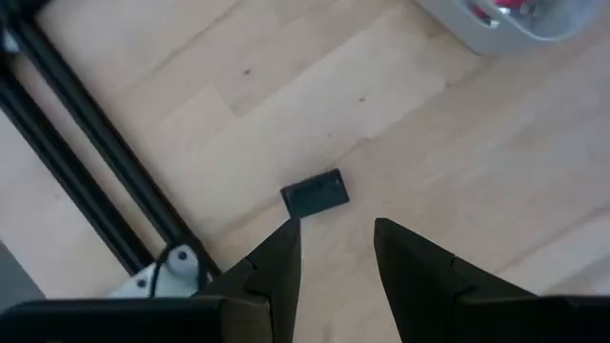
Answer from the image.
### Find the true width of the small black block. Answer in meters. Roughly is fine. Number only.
0.03

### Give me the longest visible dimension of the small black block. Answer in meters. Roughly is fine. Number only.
0.06

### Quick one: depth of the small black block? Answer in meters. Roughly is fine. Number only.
0.31

